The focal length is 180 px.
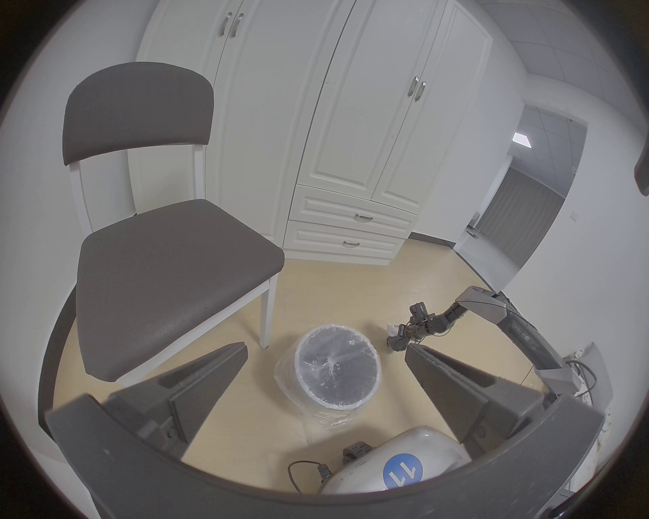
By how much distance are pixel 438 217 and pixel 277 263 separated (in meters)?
2.140

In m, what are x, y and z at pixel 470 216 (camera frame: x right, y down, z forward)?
(2.029, -0.613, 1.947)

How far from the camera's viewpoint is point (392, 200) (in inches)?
36.01

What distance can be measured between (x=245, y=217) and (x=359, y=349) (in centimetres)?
74.2

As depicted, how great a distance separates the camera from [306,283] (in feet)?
3.020

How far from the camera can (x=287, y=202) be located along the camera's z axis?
31.24 inches

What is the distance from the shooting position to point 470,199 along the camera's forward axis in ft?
5.728

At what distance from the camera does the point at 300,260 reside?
1054mm

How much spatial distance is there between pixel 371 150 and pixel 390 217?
41.4cm

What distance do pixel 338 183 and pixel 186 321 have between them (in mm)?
788

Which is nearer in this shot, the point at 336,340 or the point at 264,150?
the point at 336,340

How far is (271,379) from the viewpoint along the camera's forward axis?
0.511 meters

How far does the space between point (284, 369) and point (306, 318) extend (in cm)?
37.3

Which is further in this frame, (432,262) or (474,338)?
(432,262)

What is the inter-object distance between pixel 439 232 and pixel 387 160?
1.725 m

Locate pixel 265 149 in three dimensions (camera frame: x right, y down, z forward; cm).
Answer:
(-23.6, -45.0, 61.4)

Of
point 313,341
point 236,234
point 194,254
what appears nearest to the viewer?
point 194,254

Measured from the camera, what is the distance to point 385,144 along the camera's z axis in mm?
700

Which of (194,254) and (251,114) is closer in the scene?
(194,254)

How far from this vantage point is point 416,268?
142.9 cm

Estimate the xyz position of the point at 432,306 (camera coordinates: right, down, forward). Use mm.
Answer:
(749, 318, 1070)

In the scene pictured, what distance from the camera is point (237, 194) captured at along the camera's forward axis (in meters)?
0.707

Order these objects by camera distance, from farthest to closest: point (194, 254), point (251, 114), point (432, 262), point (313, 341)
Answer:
1. point (432, 262)
2. point (251, 114)
3. point (313, 341)
4. point (194, 254)
